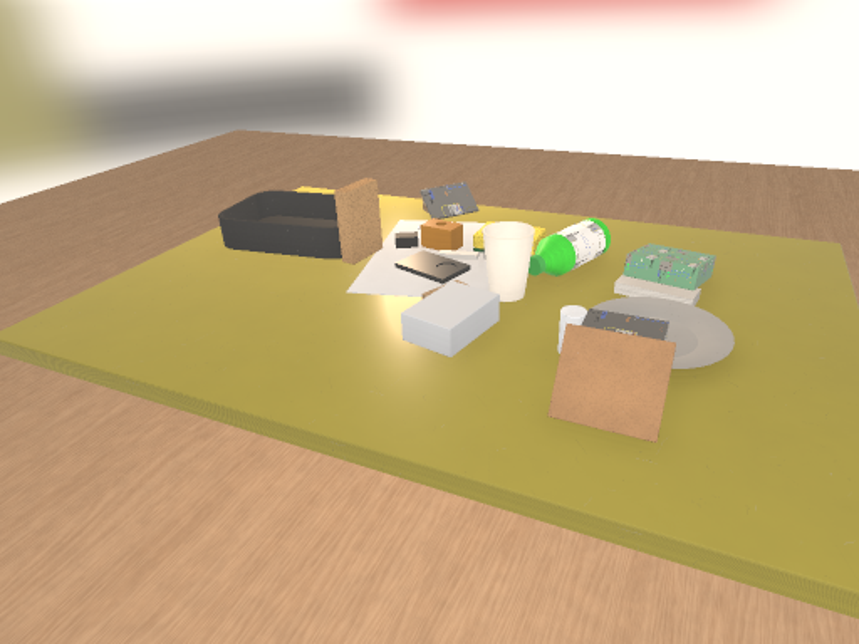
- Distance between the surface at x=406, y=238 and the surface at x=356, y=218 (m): 0.111 metres
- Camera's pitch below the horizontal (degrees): 29 degrees
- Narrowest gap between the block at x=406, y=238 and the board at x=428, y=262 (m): 0.034 metres
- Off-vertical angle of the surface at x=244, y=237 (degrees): 0 degrees
